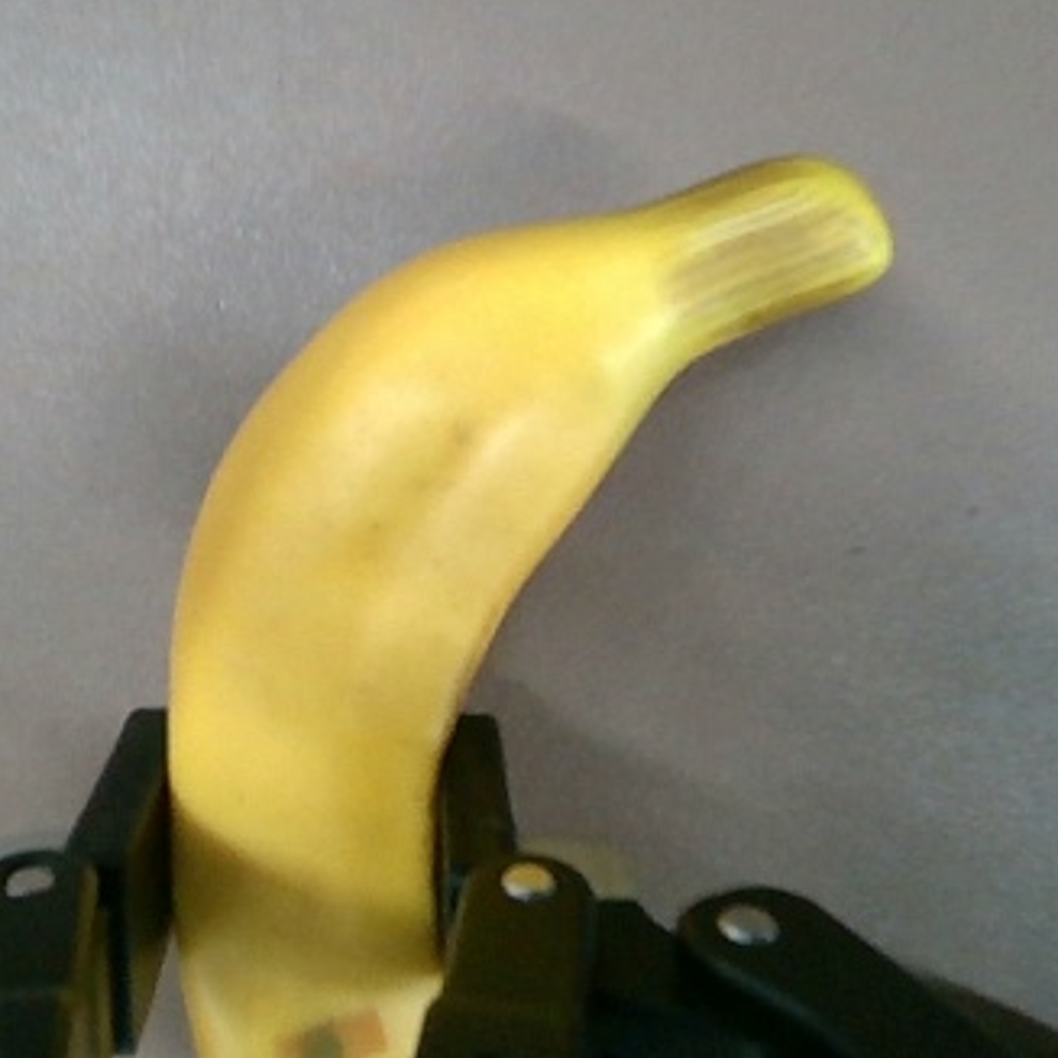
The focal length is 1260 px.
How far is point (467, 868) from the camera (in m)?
0.126
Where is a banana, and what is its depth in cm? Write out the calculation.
Location: (402, 473)
Edge pixels: (185, 1001), (644, 205)
Apparent size = sqrt((644 - 185)**2 + (1001 - 205)**2) = 919 px
Actual size ~ 10.6 cm
Depth = focal length * actual size / apparent size = 1260 * 10.6 / 919 = 14.5 cm
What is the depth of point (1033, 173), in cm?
17.5
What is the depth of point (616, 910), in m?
0.123
